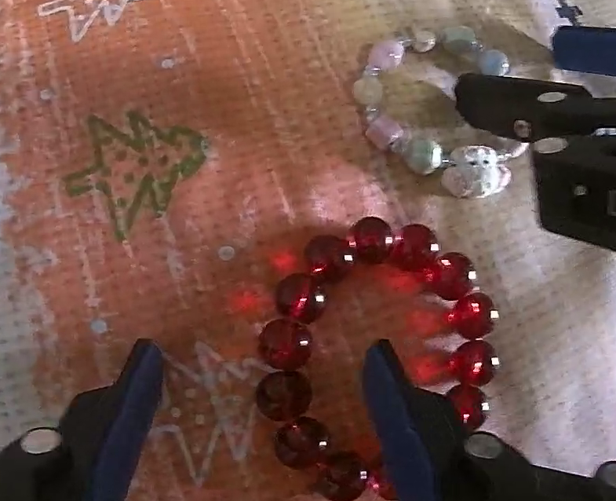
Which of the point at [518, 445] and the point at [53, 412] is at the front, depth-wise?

point at [53, 412]

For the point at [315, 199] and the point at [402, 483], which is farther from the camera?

point at [315, 199]

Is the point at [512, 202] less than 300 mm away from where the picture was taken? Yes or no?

yes

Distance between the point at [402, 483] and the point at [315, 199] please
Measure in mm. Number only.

78

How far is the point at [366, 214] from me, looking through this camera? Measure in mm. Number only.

135

